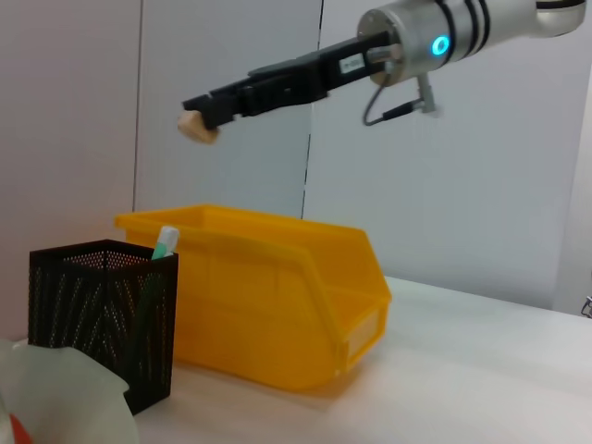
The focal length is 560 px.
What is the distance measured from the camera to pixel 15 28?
45.3cm

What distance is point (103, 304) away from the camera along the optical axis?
0.360m

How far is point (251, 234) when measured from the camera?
1.905 ft

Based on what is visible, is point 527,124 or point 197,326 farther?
point 527,124

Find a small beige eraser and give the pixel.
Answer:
(197,129)

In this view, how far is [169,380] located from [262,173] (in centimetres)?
45.6

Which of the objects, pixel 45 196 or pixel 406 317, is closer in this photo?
pixel 45 196

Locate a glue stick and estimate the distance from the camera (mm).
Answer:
(162, 244), 401 mm

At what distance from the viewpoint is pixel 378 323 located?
521 mm

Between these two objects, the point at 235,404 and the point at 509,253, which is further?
the point at 509,253

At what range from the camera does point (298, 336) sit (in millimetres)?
433

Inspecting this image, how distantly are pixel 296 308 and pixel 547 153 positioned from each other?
544mm

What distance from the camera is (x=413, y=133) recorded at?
2.879 ft

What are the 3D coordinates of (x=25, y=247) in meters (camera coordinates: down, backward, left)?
(0.020, -0.494, 0.229)

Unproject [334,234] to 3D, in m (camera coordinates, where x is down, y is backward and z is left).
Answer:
(0.010, -0.543, -0.043)

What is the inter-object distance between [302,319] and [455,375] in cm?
18.2

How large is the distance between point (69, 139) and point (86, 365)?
25.3 centimetres

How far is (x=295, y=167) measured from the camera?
0.932m

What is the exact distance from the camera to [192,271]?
0.465 metres
